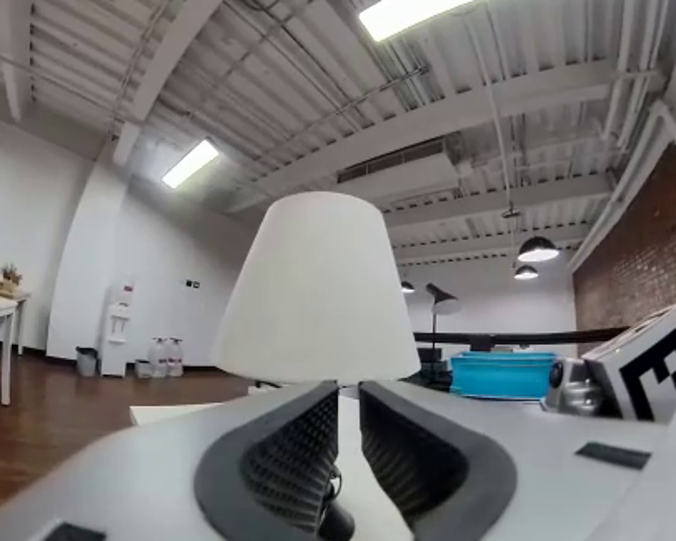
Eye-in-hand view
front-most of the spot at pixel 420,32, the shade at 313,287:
the shade at 313,287
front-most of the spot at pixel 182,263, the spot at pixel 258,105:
the spot at pixel 258,105
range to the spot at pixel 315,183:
11.1 feet
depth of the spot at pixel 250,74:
5.5 feet
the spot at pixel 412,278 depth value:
17.6 feet
